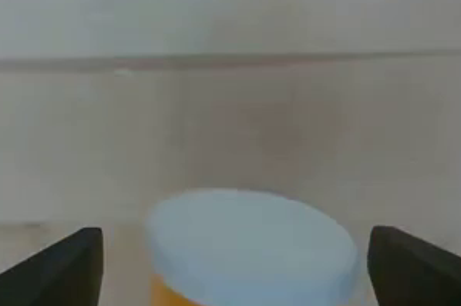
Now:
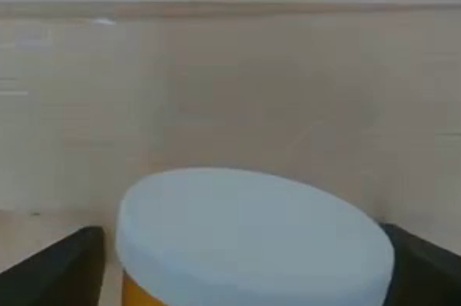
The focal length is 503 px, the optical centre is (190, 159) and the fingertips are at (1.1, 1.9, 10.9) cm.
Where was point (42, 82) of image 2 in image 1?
[83, 125]
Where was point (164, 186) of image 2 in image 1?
[183, 203]
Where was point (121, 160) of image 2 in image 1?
[148, 183]
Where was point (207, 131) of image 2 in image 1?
[217, 161]
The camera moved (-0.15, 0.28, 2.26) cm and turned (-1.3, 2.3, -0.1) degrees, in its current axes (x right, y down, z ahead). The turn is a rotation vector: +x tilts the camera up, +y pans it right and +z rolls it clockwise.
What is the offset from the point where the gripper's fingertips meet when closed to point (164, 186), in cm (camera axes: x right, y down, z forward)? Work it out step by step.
Match in image 1: (183, 203)
Lens distortion: small
With the camera's turn undone = (183, 203) rotated by (1.3, -2.3, 0.1) degrees = (163, 192)
Shift in y = 192 - 186 = 6 px, too small to triangulate
Estimated depth ~ 9.7 cm
Right of the camera = (x - centre x) * depth / focal length = (164 - 190) * 9.7 / 503 = -0.5 cm
Down from the camera = (y - centre y) * depth / focal length = (186 - 159) * 9.7 / 503 = 0.5 cm
From the fingertips = (right, down, depth) - fingertips = (-0.5, 0.5, 9.7) - (1.1, 1.9, 10.9) = (-1.6, -1.4, -1.2) cm
Would closing now pinch that exact spot? maybe
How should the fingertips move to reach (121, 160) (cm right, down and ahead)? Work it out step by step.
Match in image 1: (148, 183)
Lens distortion: small
With the camera's turn undone = (148, 183) rotated by (1.3, -2.3, 0.1) degrees = (128, 172)
Shift in y = 172 - 160 = 12 px
Pixels from centre = 172 - 159 = 13 px
Depth = (focal length * move down - pixels from centre * move ahead) / shift = (503 * 0.28 - 13 * 2.26) / 12 = (140.84 - 29.38) / 12 = 111.46 / 12 = 9.3 cm
Right of the camera = (x - centre x) * depth / focal length = (121 - 190) * 9.3 / 503 = -1.3 cm
Down from the camera = (y - centre y) * depth / focal length = (160 - 159) * 9.3 / 503 = 0.0 cm
From the fingertips = (right, down, depth) - fingertips = (-1.3, 0.0, 9.3) - (1.1, 1.9, 10.9) = (-2.4, -1.9, -1.6) cm
Would closing now pinch that exact spot? no
